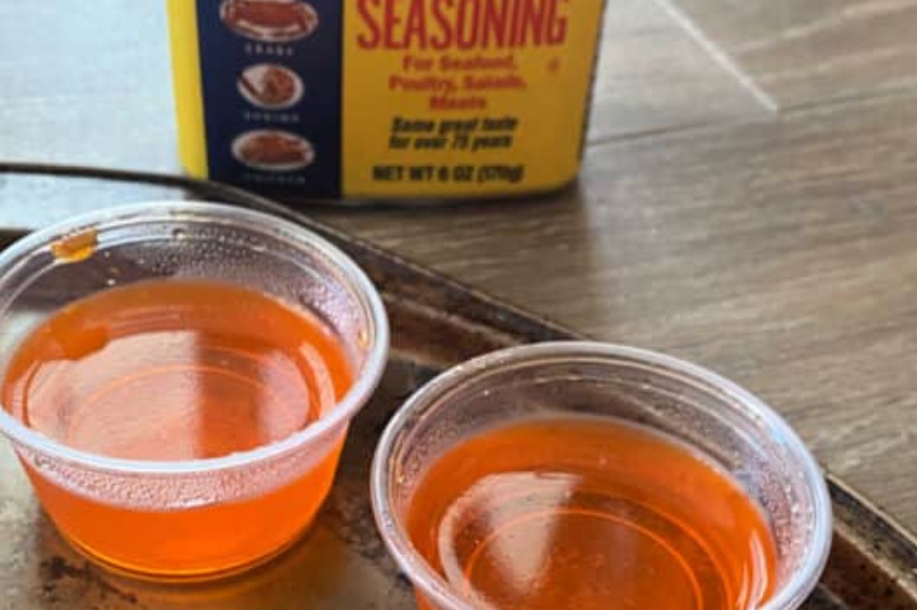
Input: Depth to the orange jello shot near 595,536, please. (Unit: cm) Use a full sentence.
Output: The camera is separated from the orange jello shot near 595,536 by 35.0 cm.
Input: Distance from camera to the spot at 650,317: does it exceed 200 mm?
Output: yes
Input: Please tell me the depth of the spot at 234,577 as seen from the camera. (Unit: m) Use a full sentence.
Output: The spot at 234,577 lies at roughly 0.351 m from the camera.
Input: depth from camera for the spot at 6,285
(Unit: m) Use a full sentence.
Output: The z-distance from the camera to the spot at 6,285 is 0.359 m.
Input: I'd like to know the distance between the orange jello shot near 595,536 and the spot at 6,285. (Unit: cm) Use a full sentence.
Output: The estimated distance from the spot at 6,285 to the orange jello shot near 595,536 is 9.8 cm.
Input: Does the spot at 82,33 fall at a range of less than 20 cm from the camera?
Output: no
